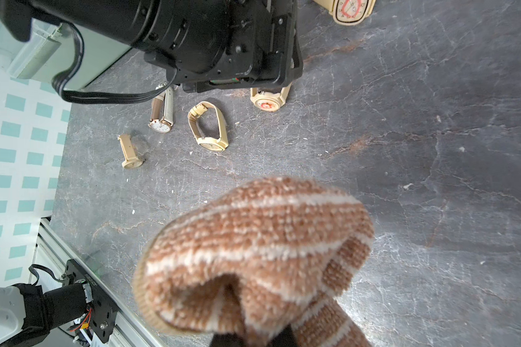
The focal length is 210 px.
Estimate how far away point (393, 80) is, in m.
0.203
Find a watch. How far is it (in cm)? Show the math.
Location: (212, 144)
Endpoints: (198, 103), (220, 150)
Size in the image = √((220 - 198)² + (150 - 103)²) = 52 px
Real size ≈ 7.6 cm
Depth = focal length × real size / size in the image = 210 × 7.6 / 52 = 30.7 cm
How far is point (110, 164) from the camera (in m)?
0.427
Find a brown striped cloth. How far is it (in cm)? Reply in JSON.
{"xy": [237, 287], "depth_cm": 6.4}
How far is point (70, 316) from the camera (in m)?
0.384
